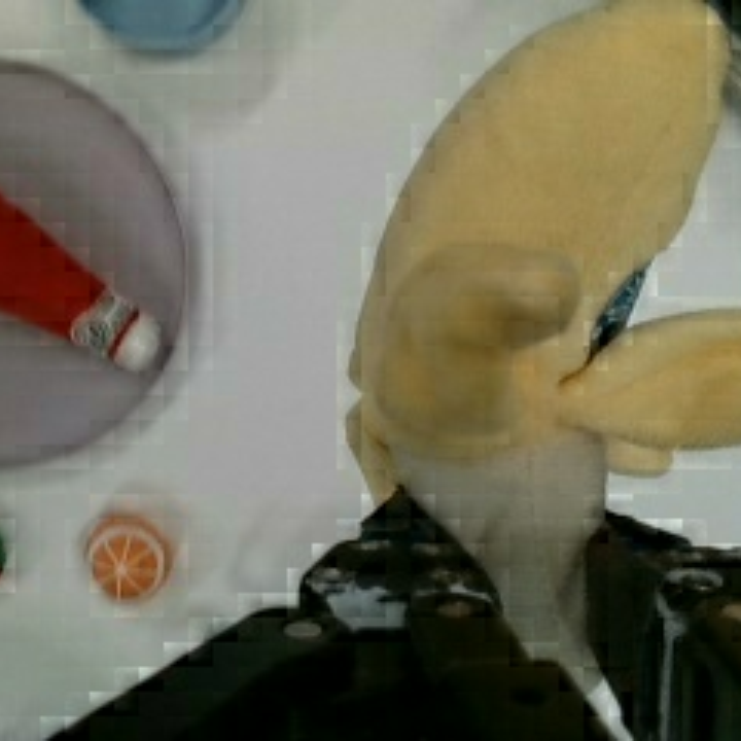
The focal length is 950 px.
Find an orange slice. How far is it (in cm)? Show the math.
Pixel: (128, 554)
Edges: (128, 517), (128, 600)
Size in pixels = 600 − 517 = 83 px
Actual size ≈ 5.1 cm
Distance = focal length × actual size / size in pixels = 950 × 5.1 / 83 = 58.4 cm
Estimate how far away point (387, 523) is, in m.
0.145
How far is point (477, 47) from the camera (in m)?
0.601
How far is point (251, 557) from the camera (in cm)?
59.5
